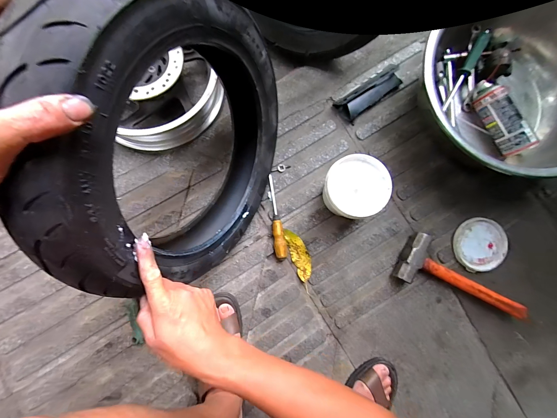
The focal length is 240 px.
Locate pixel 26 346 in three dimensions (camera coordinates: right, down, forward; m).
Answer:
(-0.511, 0.279, 0.495)

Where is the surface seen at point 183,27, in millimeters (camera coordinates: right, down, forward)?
(-99, -190, 256)

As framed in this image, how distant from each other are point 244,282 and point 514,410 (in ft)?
2.503

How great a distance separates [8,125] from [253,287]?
49.1 centimetres

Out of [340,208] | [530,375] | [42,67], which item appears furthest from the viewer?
[530,375]

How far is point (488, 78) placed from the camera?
559mm

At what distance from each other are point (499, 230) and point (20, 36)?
839 mm

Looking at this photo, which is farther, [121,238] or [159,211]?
[159,211]

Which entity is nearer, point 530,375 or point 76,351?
point 76,351

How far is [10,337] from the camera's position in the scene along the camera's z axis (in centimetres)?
49.7

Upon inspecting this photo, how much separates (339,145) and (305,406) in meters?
0.527

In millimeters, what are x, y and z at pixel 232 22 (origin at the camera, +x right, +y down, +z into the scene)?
(-58, -235, 308)

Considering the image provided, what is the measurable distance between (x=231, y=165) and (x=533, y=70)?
0.736 meters

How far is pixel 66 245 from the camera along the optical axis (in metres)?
0.223

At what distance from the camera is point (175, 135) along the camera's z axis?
0.576 metres

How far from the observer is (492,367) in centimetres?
61.0

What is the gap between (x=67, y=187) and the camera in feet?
0.661

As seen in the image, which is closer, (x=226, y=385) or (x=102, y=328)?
(x=226, y=385)

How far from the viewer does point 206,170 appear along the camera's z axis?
60.0 centimetres

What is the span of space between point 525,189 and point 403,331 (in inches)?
17.57

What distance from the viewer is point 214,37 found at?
297 mm

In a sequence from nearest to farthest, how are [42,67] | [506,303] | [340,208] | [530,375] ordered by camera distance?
[42,67], [340,208], [506,303], [530,375]

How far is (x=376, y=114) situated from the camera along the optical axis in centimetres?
62.0
